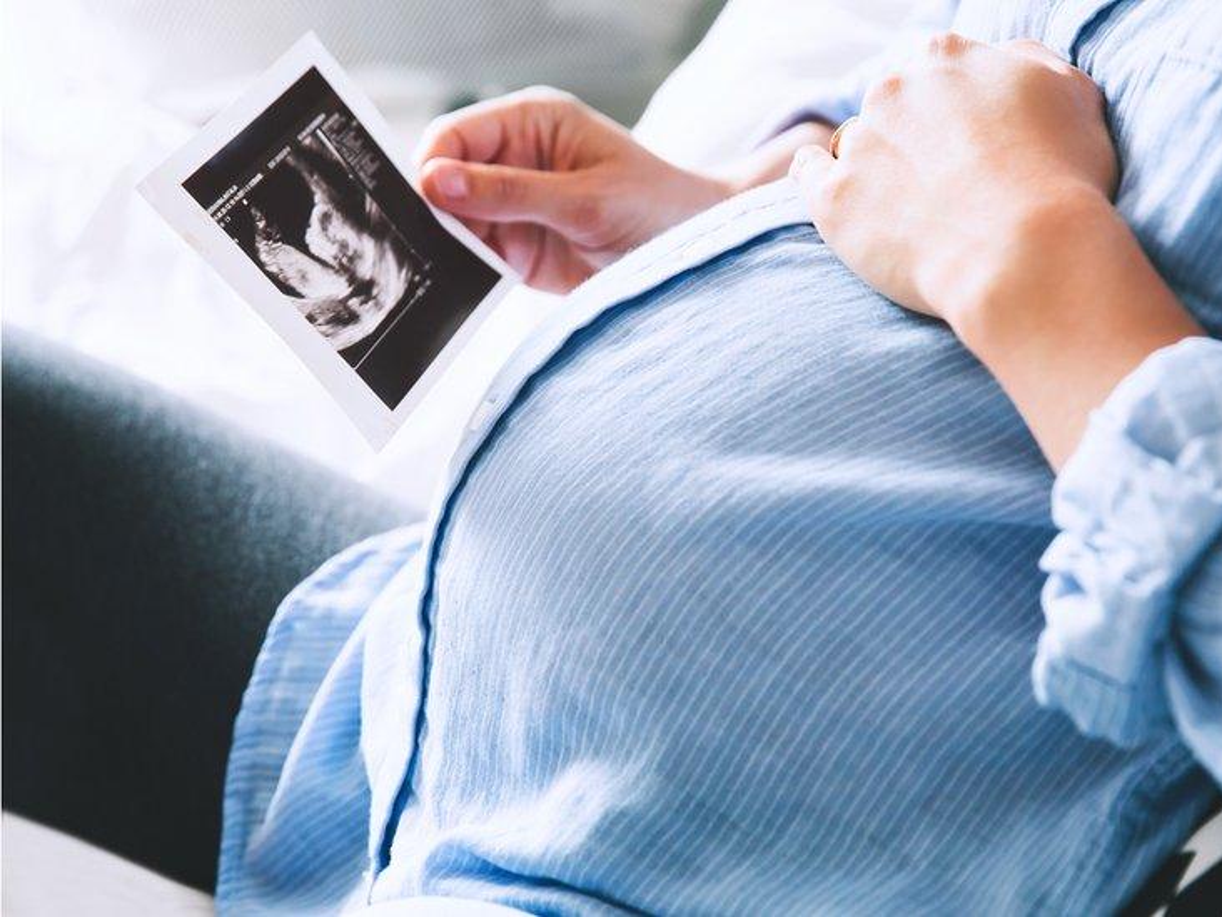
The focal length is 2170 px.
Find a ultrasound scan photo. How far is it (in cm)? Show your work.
Position in the image: (343, 236)
Edges: (249, 126), (439, 349)
Size in pixels = √((439 − 249)² + (349 − 126)²) = 293 px
True size ≈ 10.7 cm
Distance = focal length × true size / size in pixels = 2170 × 10.7 / 293 = 79.2 cm
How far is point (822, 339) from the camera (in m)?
0.69
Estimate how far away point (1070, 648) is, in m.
0.58
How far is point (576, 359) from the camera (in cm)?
72.3
